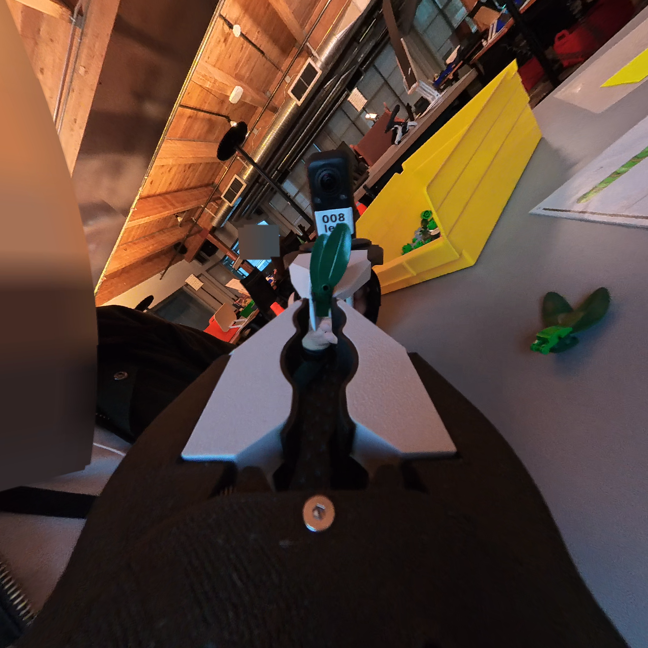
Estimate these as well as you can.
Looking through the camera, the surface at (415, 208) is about 53 centimeters away.
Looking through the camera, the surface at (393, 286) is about 40 centimeters away.
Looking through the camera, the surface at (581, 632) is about 4 centimeters away.
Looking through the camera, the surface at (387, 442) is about 7 centimeters away.
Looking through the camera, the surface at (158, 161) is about 397 centimeters away.
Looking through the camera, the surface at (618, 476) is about 11 centimeters away.
